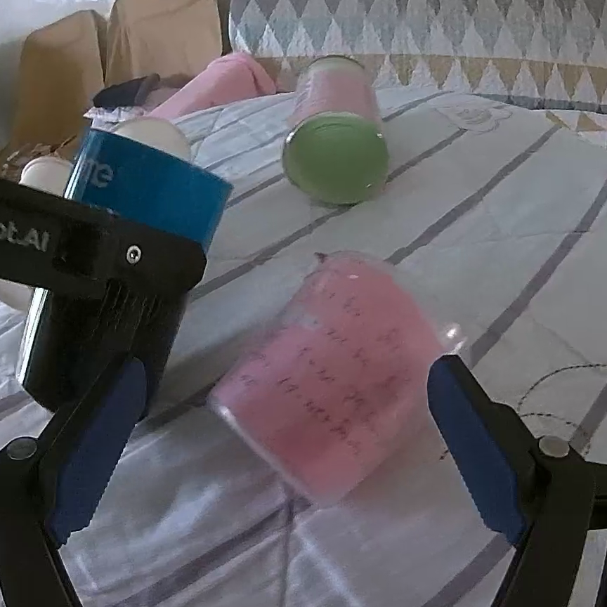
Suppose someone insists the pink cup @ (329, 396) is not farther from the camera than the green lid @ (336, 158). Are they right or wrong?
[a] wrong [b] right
b
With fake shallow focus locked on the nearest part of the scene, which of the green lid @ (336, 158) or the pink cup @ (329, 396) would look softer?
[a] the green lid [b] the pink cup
a
